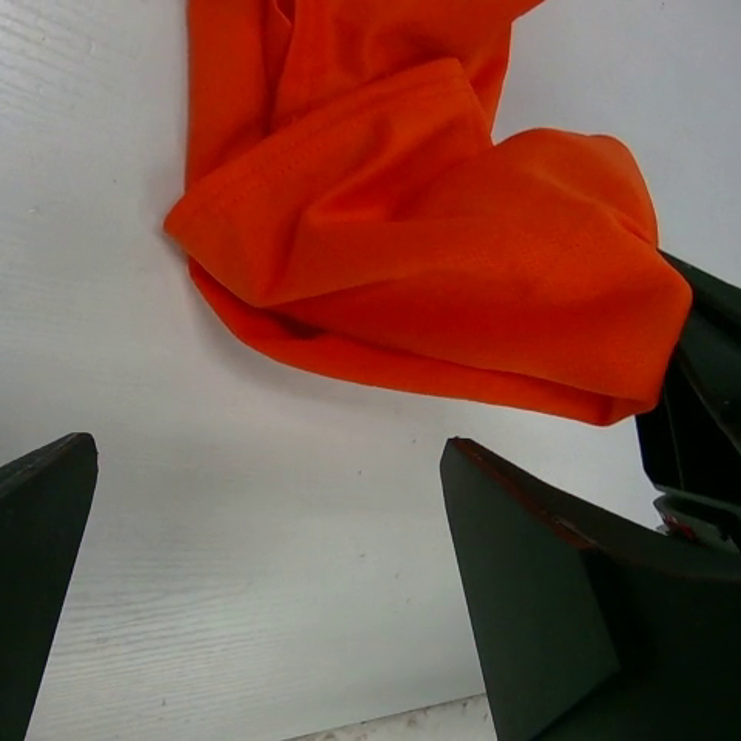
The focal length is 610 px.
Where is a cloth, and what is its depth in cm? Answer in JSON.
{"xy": [375, 246], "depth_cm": 19.5}
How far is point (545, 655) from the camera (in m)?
0.090
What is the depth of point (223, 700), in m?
0.325
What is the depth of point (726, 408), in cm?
15.1
